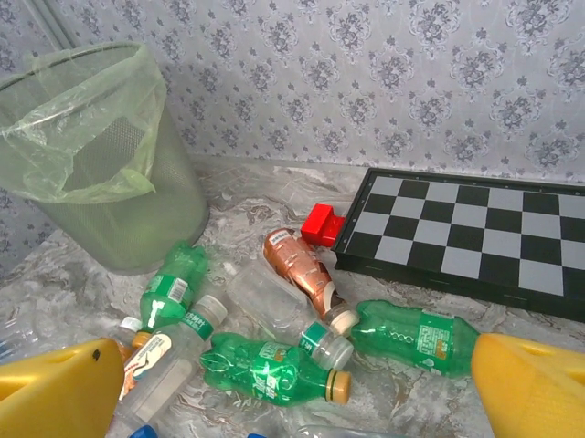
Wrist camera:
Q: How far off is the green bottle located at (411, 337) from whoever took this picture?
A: 35.1 centimeters
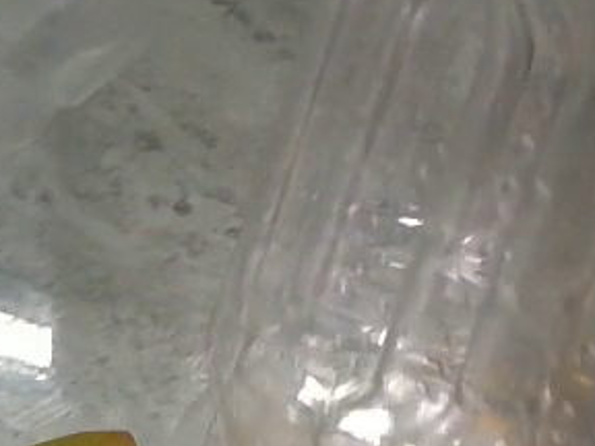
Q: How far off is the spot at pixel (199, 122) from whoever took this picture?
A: 11.5 centimeters
